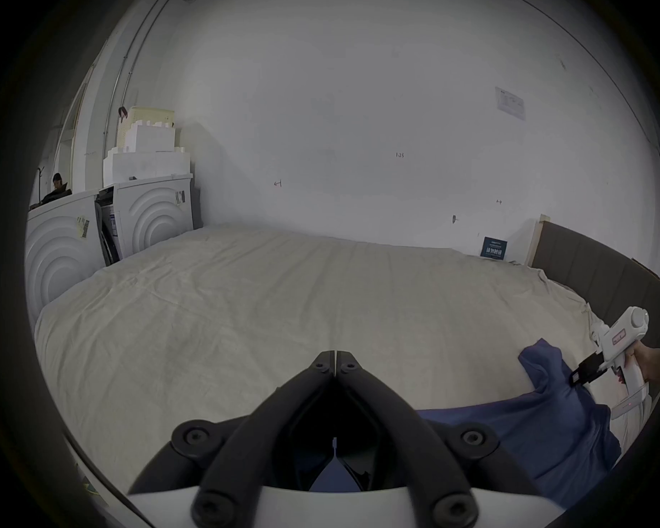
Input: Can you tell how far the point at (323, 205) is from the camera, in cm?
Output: 105.1
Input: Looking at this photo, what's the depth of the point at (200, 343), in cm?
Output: 30.0
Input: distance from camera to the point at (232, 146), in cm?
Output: 102.3
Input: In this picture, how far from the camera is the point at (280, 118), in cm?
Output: 91.7
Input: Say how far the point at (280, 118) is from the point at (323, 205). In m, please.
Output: 0.567
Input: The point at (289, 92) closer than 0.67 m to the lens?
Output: no
